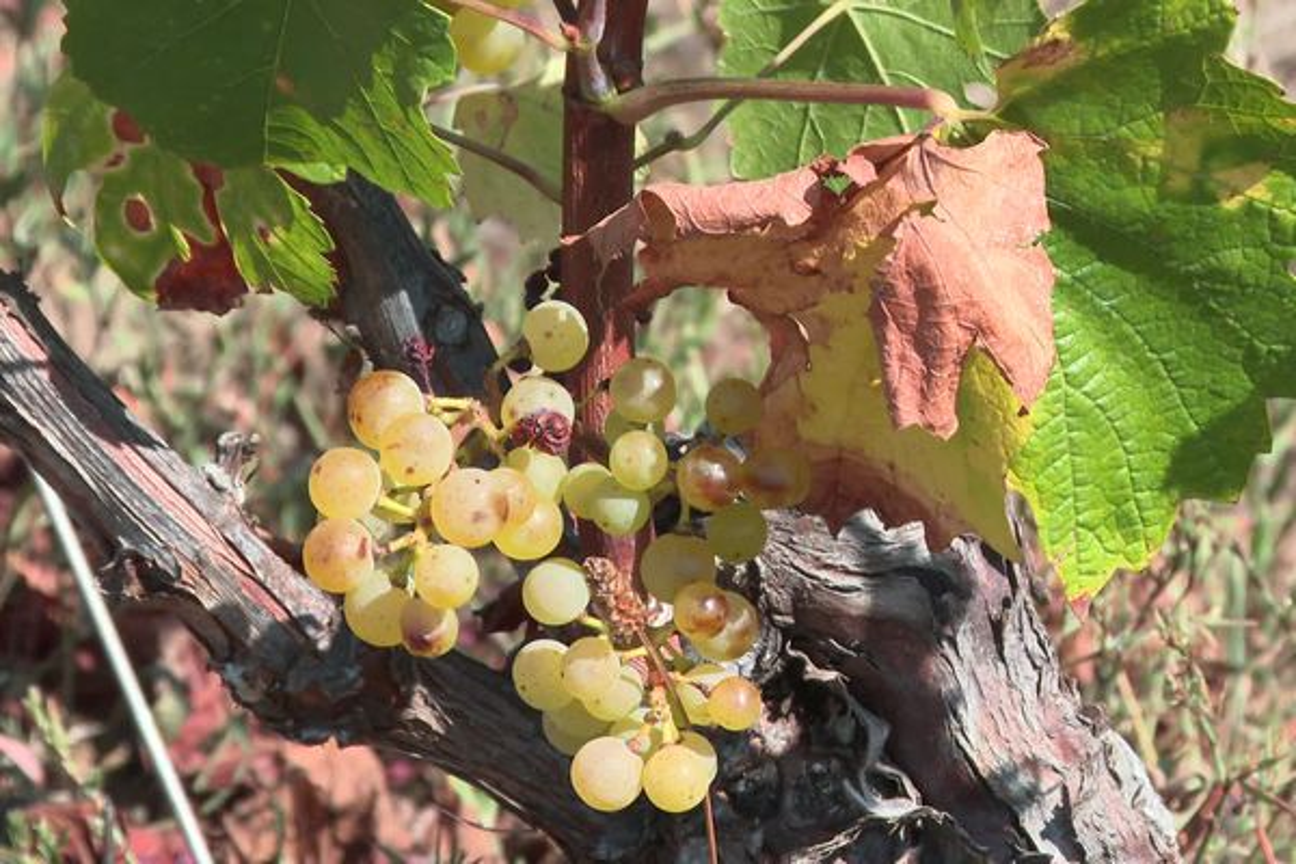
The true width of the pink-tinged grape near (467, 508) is 15 mm.
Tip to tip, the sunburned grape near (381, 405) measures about 15 mm.
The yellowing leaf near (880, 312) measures 86 mm across.
